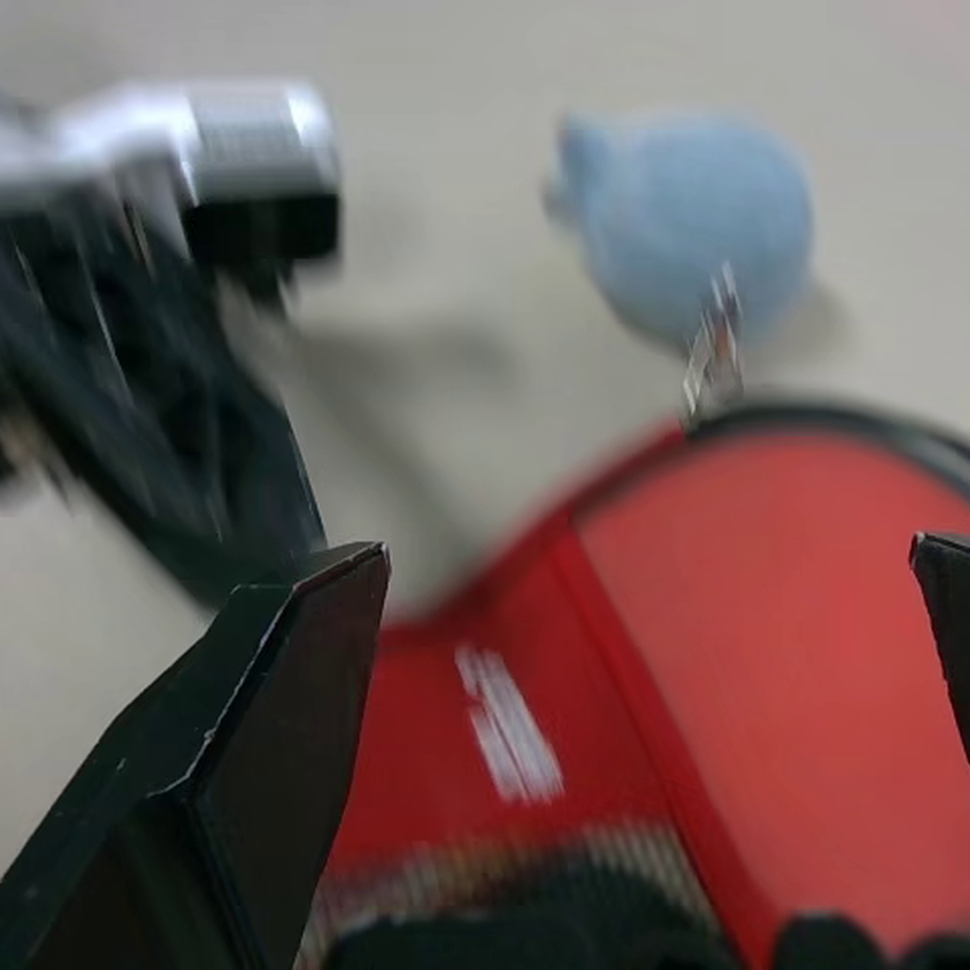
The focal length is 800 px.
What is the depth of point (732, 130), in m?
0.24
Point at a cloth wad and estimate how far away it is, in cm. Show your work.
Position in the image: (702, 219)
Edges: (576, 235), (813, 235)
Size in the image = 813 - 576 = 237 px
Actual size ≈ 7.2 cm
Depth = focal length * actual size / size in the image = 800 * 7.2 / 237 = 24.3 cm
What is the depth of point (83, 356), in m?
0.14
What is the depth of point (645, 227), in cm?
23.4
